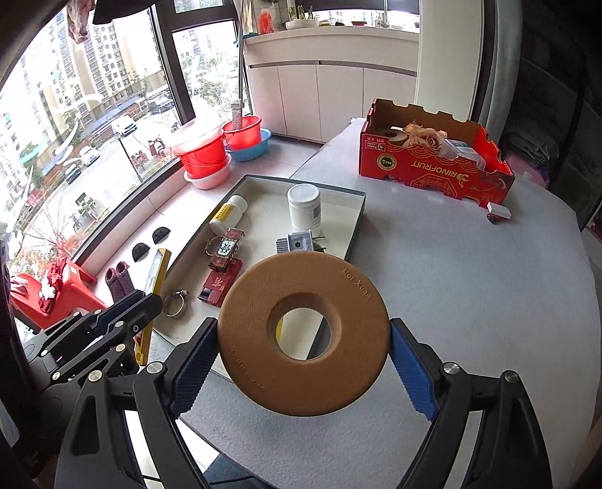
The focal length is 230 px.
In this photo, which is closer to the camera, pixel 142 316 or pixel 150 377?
pixel 150 377

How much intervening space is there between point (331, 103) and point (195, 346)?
1.42m

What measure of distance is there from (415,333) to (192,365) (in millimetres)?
232

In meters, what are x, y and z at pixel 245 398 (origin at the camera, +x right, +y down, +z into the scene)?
(-0.060, 0.147, 0.204)

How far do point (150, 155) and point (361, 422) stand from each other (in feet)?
5.54

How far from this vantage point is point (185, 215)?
3.973ft

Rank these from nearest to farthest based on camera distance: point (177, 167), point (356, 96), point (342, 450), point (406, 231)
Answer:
1. point (342, 450)
2. point (406, 231)
3. point (356, 96)
4. point (177, 167)

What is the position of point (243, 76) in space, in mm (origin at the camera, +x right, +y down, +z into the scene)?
(-399, -1202, 1163)

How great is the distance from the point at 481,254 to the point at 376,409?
0.878 feet

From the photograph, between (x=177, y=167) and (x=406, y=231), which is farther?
(x=177, y=167)

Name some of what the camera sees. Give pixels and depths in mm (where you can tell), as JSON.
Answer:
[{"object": "tan ring", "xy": [303, 340]}, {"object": "grey table", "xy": [470, 301], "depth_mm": 240}]

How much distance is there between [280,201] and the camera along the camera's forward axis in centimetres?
36.7

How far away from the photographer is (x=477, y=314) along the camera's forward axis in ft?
0.75

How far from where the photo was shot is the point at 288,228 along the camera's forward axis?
0.33 m

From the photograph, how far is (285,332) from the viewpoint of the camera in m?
0.24

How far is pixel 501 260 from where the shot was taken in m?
0.27

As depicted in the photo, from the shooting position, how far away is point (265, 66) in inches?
43.94

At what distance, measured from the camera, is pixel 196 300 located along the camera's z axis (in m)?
0.27
